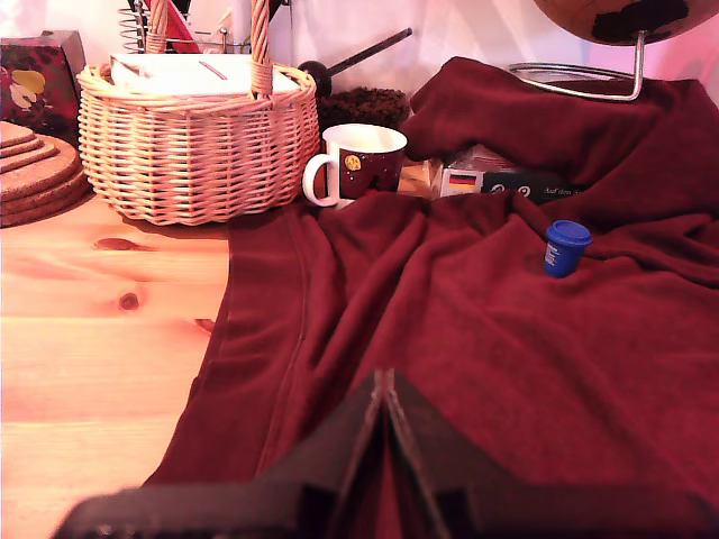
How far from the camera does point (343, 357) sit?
0.320 m

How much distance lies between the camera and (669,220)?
479 millimetres

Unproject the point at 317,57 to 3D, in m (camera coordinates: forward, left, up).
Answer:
(0.633, 0.057, 0.269)

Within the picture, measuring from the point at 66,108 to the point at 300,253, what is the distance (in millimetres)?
431

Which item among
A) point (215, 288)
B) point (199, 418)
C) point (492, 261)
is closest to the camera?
point (199, 418)

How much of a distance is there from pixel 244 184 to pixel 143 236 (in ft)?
0.336

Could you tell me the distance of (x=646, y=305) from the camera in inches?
16.21

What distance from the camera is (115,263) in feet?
1.383

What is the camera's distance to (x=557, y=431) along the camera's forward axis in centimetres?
29.8

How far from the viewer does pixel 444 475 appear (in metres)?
0.078

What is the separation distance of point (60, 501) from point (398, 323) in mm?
218

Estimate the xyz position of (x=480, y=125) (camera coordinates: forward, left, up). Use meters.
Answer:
(0.475, -0.110, 0.140)

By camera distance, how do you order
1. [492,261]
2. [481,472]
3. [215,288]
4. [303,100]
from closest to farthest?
1. [481,472]
2. [215,288]
3. [492,261]
4. [303,100]

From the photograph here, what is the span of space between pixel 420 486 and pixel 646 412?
29.2 cm

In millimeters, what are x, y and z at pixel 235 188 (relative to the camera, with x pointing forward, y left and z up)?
(462, 116, 78)

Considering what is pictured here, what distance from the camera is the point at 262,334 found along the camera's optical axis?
1.136 feet

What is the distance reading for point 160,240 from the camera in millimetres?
455

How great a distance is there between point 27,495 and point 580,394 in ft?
1.020

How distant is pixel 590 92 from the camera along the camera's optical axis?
1.676ft

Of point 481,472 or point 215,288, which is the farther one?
point 215,288

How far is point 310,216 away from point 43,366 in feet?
0.818

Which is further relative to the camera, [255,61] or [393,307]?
[255,61]

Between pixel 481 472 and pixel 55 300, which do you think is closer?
pixel 481 472
